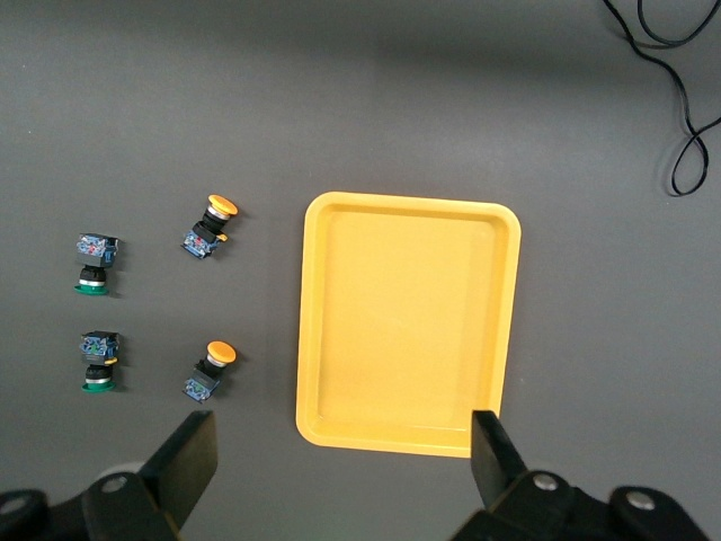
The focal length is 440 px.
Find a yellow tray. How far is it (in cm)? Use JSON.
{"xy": [409, 276], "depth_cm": 57.0}
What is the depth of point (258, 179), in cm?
56.6
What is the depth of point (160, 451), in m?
0.121
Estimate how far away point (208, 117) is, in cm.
55.8
